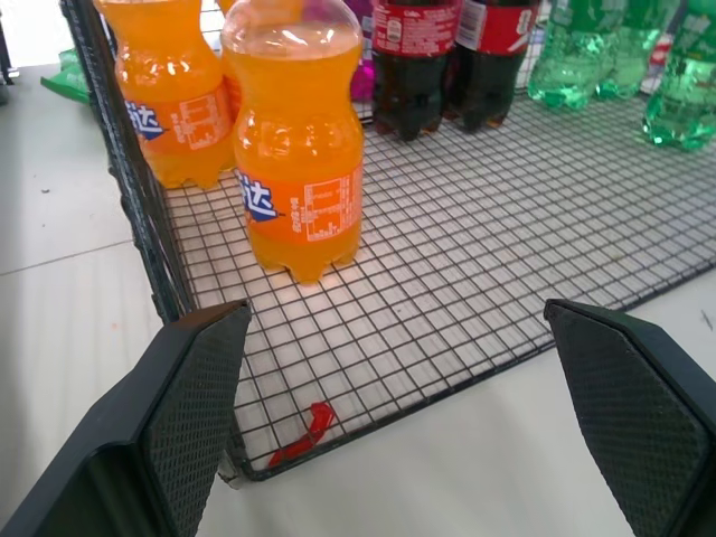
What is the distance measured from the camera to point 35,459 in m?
0.176

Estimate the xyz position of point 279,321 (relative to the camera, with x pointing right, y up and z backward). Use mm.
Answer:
(-40, -27, -229)

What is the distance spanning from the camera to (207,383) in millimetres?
78

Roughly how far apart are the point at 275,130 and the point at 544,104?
1.076 feet

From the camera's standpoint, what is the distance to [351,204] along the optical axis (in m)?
0.221

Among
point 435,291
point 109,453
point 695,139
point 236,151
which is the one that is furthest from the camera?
point 695,139

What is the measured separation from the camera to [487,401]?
0.195m

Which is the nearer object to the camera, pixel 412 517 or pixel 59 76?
pixel 412 517

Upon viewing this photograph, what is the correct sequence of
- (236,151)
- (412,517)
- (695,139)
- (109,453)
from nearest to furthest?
(109,453)
(412,517)
(236,151)
(695,139)

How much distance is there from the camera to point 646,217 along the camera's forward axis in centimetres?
29.9

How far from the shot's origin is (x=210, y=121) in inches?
11.18

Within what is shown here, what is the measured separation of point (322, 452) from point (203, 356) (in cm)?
11.8

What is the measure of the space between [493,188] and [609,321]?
0.840 ft

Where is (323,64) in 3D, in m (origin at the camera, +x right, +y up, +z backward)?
(-0.013, 0.082, -0.174)

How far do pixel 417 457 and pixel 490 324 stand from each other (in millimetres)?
83

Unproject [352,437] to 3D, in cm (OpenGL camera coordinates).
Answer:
(-0.1, -6.9, -18.3)

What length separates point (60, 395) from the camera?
7.67 inches

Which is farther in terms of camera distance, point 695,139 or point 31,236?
point 695,139

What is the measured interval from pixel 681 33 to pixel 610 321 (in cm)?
36.9

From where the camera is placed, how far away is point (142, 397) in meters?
0.064

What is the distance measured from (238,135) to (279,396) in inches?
4.67

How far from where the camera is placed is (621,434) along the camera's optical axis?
75 mm

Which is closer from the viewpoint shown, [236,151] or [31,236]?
[236,151]
